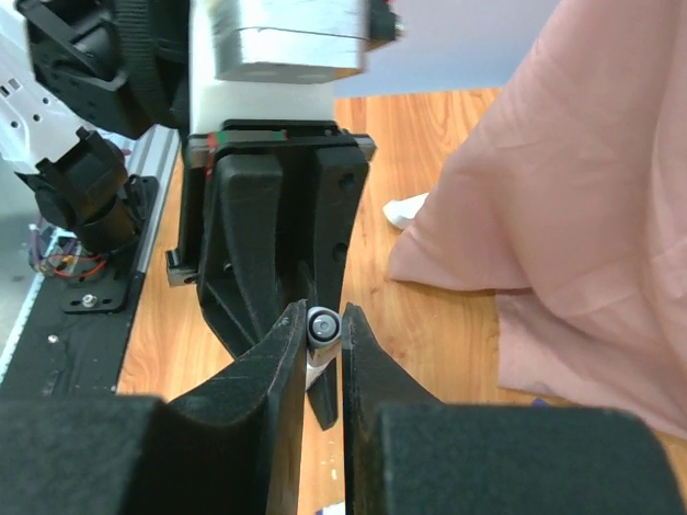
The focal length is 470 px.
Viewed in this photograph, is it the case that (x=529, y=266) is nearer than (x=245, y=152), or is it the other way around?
(x=245, y=152)

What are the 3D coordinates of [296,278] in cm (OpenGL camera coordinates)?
(-2.0, -0.9, -20.5)

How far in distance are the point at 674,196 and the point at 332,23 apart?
0.737 ft

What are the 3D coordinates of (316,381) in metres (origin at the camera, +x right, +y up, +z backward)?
(-0.012, -0.054, -0.205)

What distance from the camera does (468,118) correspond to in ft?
2.129

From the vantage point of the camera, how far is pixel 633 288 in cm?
35.3

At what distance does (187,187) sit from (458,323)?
1.133ft

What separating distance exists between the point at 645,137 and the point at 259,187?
0.222 metres

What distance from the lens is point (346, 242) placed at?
20.1cm

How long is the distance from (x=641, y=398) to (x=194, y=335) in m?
0.420

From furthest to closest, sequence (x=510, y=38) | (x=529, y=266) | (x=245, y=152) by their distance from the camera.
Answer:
(x=510, y=38), (x=529, y=266), (x=245, y=152)

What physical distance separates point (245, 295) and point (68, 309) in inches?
16.19

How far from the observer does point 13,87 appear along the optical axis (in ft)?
1.269

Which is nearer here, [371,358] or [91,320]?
[371,358]

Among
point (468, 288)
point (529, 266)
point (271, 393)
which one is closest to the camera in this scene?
point (271, 393)

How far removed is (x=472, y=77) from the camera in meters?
0.720

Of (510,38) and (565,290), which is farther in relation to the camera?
(510,38)

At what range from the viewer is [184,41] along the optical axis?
195 mm

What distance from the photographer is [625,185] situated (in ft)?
0.940

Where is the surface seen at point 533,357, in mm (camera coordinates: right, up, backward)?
(171, -91, -424)

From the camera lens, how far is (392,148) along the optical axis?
626 mm

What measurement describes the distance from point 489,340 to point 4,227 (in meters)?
0.593

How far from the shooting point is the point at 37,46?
0.245 m
